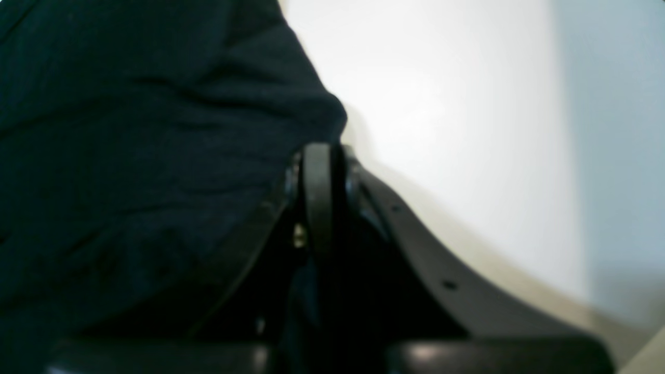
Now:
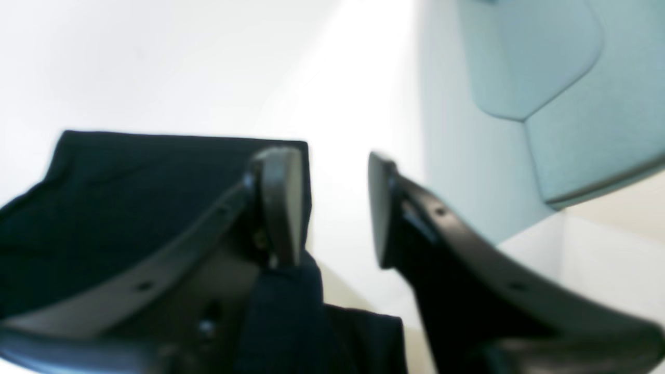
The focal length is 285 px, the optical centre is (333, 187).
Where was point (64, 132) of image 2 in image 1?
out of view
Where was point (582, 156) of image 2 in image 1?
out of view
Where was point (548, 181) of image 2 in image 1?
out of view
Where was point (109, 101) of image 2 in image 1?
out of view
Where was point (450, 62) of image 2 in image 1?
out of view
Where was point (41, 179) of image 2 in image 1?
out of view
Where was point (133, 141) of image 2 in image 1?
out of view
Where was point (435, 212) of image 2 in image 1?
on the gripper
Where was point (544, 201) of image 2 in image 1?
out of view
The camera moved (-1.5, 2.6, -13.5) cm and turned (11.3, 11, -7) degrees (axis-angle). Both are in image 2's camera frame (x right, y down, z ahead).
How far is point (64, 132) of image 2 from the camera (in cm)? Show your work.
Same point in image 1: out of view, so can't triangulate
Depth ≈ 21.7 cm
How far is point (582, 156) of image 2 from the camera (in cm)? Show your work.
Same point in image 1: out of view, so can't triangulate
Depth ≈ 24.3 cm
